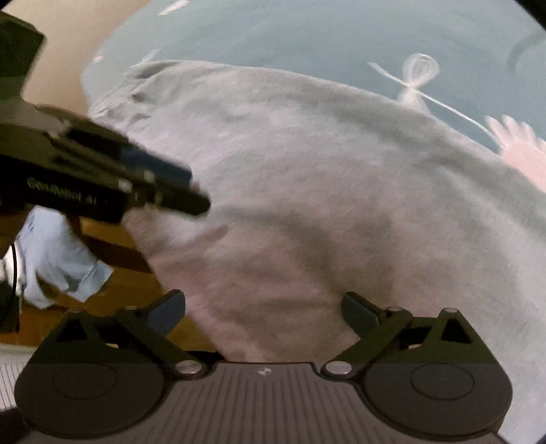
### Distance, the spot at pixel (212, 186) to the spot at pixel (376, 299)? Use millimeters. Roughly is fine.
153

### Distance, the spot at pixel (282, 274) to the spot at pixel (347, 165)? Use millimeters. Roughly is fine.
90

### Distance, the spot at pixel (235, 260) to the spot at pixel (128, 50)? Use millimeters. Roughly is fine.
620

### Depth to the spot at pixel (212, 186), please. Use millimeters. Roughly is fine.
206

### Which sits further from the lens, the spot at pixel (347, 165) or the spot at pixel (128, 50)?
spot at pixel (128, 50)

### Tell me whether the spot at pixel (376, 299) is closer to the camera than the spot at pixel (235, 260).
Yes

